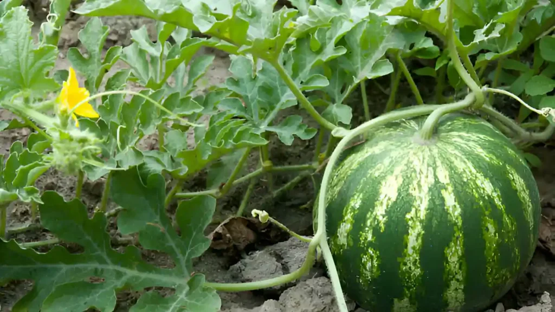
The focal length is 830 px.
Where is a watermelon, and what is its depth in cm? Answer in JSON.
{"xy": [432, 216], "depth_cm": 83.8}
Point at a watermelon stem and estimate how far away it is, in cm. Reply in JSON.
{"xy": [326, 176], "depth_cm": 85.6}
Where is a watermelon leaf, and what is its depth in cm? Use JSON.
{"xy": [94, 53], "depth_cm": 93.0}
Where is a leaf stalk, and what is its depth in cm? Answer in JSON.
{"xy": [301, 96], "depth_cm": 92.2}
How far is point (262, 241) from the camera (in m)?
1.034
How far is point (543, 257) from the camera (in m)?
1.021
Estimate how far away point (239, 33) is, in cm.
85.7
